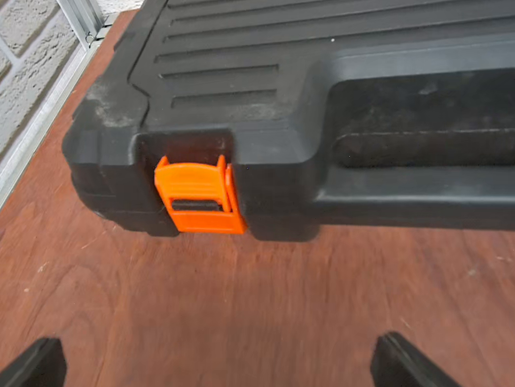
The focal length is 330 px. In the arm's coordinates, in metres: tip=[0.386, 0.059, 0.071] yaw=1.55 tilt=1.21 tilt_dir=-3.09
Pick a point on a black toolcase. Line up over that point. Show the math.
Black toolcase: pixel (475, 88)
Spot straight below the gripper: (253, 386)
Error right in the image ≈ 0.105 m
Error up in the image ≈ 0.082 m
Image right, in the arm's axes = (cos(yaw), sin(yaw)) = (cos(1.55), sin(1.55)) = (0.021, 1.000)
Image up, in the arm's axes = (-sin(yaw), cos(yaw)) = (-1.000, 0.021)
Move = error right × image right + error up × image up = 0.105 × (0.021, 1.000) + 0.082 × (-1.000, 0.021) = (-0.080, 0.107) m
Target = tip + move = (0.386, 0.059) + (-0.080, 0.107) = (0.306, 0.166) m
Distance to move = √((-0.080)² + 0.107²) = 0.134 m
Lined up before moving (within 0.02 m)? 0.134 ≥ 0.02, so no
